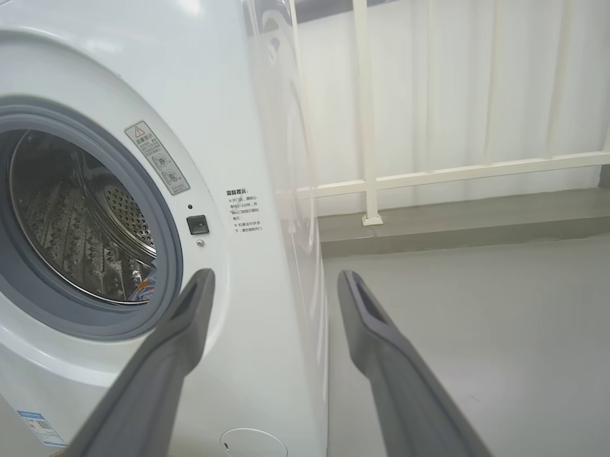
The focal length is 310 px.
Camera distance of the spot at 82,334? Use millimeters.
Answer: approximately 432 millimeters
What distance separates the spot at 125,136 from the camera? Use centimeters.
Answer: approximately 31.6 centimeters
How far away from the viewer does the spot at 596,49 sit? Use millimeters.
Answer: approximately 1068 millimeters
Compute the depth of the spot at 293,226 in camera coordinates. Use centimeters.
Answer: approximately 37.9 centimeters
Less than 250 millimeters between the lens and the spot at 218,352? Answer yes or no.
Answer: no
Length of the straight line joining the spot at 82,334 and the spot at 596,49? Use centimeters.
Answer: approximately 157.9 centimeters
